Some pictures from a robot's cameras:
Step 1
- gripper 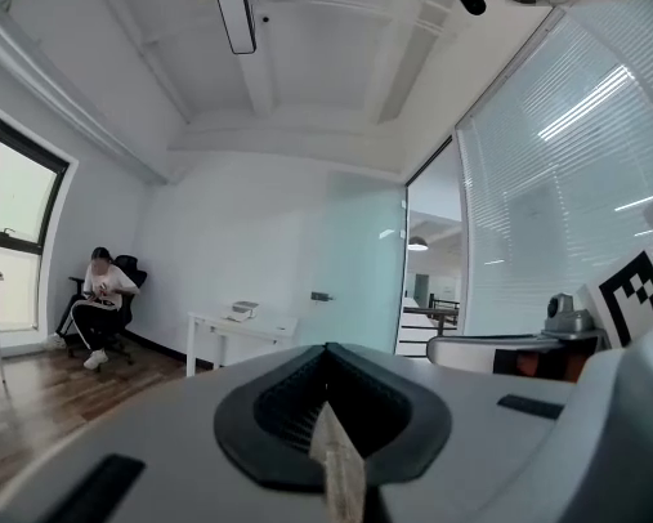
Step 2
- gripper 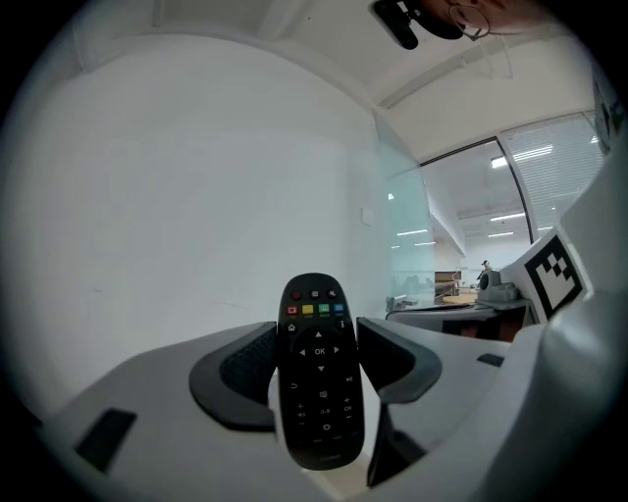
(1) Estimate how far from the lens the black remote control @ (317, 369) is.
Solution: 0.1 meters
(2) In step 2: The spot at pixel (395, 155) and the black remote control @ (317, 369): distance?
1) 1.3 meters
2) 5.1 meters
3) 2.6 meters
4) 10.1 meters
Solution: 1
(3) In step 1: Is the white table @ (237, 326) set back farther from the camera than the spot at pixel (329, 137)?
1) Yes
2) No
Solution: 2
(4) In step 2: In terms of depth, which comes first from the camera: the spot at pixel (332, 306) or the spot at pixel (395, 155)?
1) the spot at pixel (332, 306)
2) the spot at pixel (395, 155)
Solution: 1
